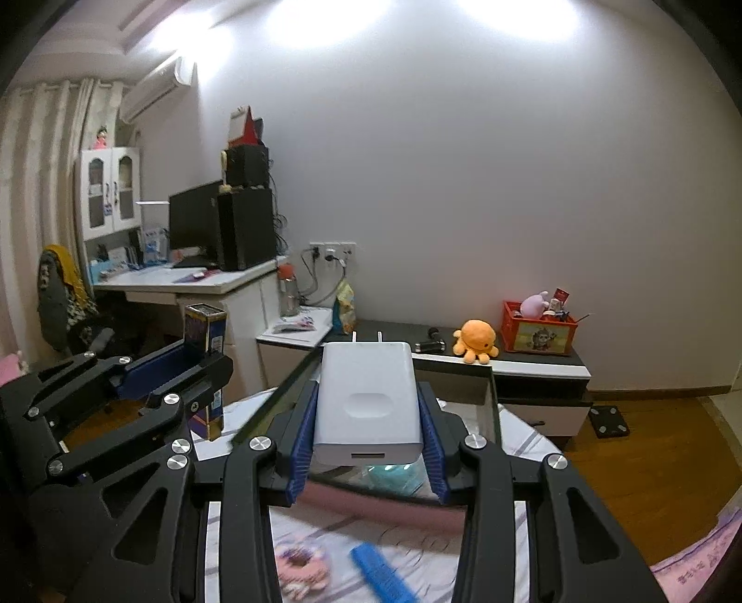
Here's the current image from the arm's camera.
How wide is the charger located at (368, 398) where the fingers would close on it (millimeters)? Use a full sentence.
To fit around the charger located at (368, 398), the fingers should spread 38 millimeters.

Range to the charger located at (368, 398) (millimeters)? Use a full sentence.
In this image, the depth of the charger located at (368, 398) is roughly 105 millimeters.

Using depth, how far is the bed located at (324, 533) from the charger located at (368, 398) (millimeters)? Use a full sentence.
The direct distance between the bed located at (324, 533) and the charger located at (368, 398) works out to 209 millimeters.

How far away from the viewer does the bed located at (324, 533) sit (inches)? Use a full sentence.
The bed located at (324, 533) appears at a camera distance of 8.4 inches.

